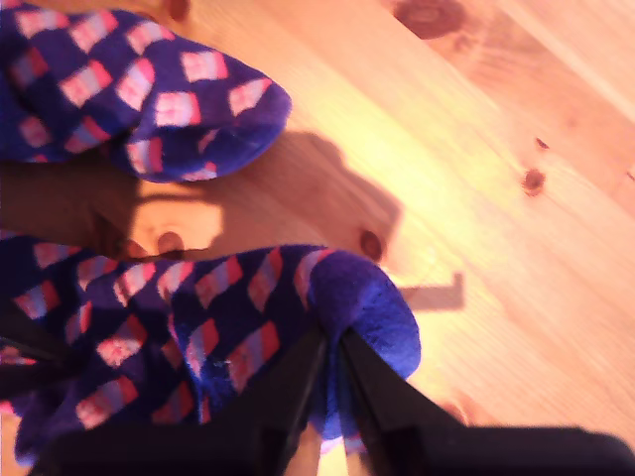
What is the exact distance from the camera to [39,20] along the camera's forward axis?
0.214 metres

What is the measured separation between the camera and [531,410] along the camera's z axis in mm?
251

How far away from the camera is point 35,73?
20.8cm

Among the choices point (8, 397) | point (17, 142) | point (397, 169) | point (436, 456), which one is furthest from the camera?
point (397, 169)

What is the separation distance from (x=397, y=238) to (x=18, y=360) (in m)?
0.187

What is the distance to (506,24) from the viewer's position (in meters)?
0.264

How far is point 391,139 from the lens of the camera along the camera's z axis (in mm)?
253

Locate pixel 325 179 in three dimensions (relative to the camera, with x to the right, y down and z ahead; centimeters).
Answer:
(0.1, -3.2, 24.8)

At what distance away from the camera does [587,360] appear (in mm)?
256

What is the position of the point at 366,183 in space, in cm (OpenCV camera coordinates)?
(2.4, -3.0, 25.0)

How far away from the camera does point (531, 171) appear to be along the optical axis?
0.853 ft

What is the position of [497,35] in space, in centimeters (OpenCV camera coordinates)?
(10.1, -11.8, 26.3)

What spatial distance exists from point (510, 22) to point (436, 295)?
0.541ft

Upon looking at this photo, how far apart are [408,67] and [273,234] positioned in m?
0.122

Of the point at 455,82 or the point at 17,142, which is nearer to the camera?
the point at 17,142

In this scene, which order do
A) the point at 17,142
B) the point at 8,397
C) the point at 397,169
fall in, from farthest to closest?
the point at 397,169 → the point at 17,142 → the point at 8,397

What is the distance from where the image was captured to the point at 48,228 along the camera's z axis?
0.762 feet

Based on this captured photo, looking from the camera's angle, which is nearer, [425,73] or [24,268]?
[24,268]

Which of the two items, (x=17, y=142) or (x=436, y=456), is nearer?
(x=436, y=456)

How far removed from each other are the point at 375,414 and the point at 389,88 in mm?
211

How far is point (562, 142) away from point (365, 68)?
4.78 inches

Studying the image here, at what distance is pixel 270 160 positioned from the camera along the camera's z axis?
0.807 feet

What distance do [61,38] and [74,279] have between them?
114 mm
